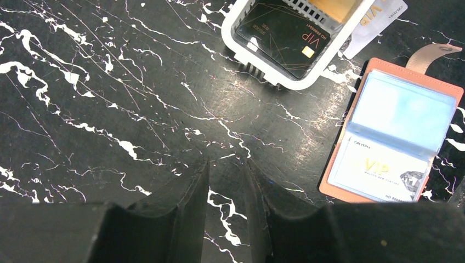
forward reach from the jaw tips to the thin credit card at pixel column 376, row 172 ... 5 centimetres
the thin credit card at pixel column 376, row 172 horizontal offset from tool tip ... 16 centimetres to the right
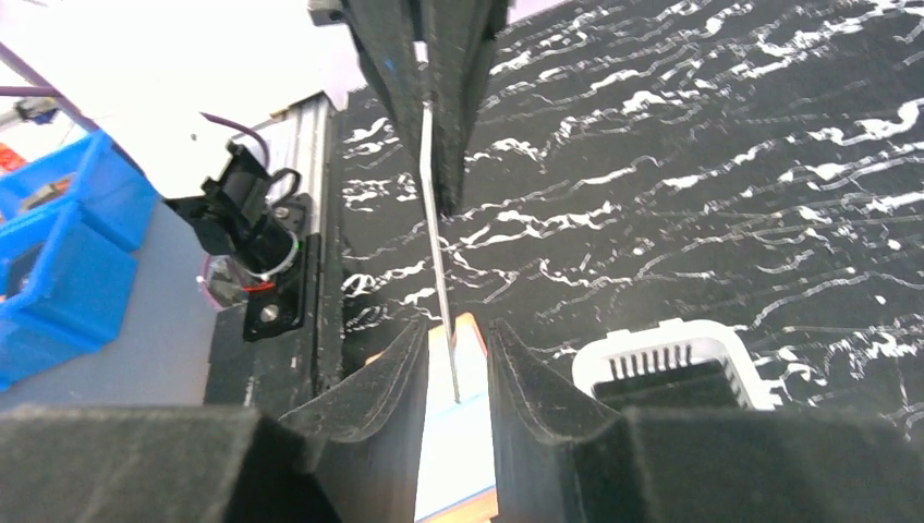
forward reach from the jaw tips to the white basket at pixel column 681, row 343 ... 8 centimetres
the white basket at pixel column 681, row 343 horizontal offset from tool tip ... 15 centimetres to the right
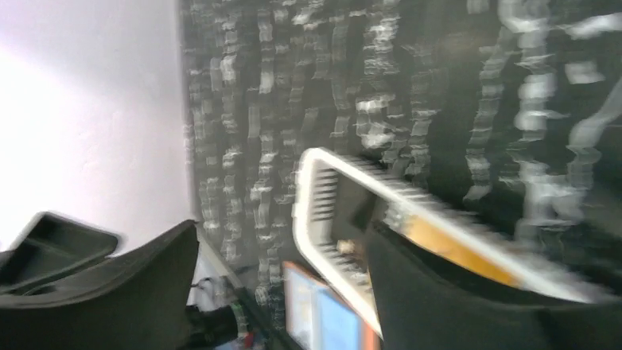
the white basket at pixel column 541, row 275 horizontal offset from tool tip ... 12 centimetres to the right
